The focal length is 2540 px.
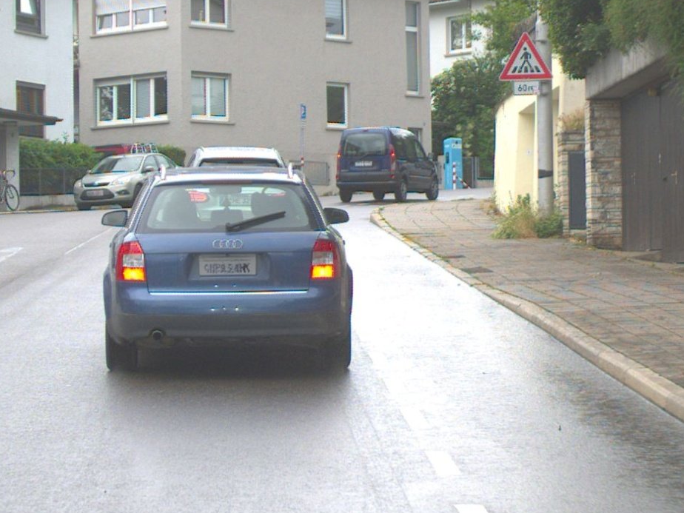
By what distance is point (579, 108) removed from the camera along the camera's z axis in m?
42.5

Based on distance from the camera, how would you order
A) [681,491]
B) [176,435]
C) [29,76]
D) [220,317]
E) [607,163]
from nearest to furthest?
[681,491], [176,435], [220,317], [607,163], [29,76]

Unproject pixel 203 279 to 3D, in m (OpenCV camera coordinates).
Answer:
(-0.91, 0.15, 16.58)

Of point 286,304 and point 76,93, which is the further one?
point 76,93

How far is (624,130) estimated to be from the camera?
35.9 m

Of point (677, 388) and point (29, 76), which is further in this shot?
point (29, 76)

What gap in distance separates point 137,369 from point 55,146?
54304 mm

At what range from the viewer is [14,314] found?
2275cm

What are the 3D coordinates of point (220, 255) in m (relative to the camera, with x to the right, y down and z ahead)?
(-0.79, -0.01, 16.56)

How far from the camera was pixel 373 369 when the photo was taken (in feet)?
57.3

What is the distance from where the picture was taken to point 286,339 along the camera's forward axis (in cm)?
1674

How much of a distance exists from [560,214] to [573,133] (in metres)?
3.79

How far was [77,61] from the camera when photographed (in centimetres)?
7425

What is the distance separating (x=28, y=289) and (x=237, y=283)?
31.3ft

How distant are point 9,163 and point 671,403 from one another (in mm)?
51624

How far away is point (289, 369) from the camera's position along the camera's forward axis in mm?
17688

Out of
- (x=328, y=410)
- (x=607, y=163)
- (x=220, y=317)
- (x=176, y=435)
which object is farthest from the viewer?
(x=607, y=163)

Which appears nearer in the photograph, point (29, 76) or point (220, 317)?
point (220, 317)

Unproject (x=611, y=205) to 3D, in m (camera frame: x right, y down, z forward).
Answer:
(3.81, -0.72, 35.99)

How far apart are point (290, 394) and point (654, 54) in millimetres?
16856

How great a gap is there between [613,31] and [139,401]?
18.8 m

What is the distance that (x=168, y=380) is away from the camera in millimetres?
16751

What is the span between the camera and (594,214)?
3869cm
